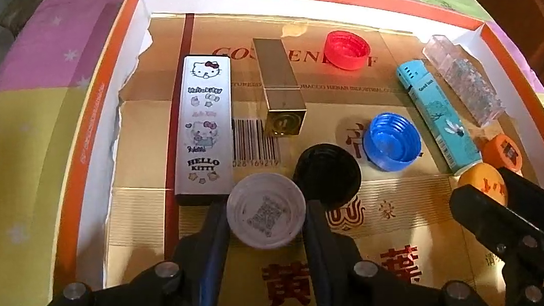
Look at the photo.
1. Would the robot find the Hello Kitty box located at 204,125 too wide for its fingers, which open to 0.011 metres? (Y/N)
Y
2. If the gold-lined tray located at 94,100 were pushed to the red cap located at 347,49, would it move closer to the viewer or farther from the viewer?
Farther
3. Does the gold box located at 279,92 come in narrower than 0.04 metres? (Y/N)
Y
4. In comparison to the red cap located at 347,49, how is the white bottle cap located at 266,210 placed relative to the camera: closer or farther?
Closer
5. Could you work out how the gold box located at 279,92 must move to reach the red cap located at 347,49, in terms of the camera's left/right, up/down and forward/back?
0.049 metres right, then 0.037 metres up, then 0.056 metres forward
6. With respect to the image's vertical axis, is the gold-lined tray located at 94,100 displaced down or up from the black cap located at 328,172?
Up
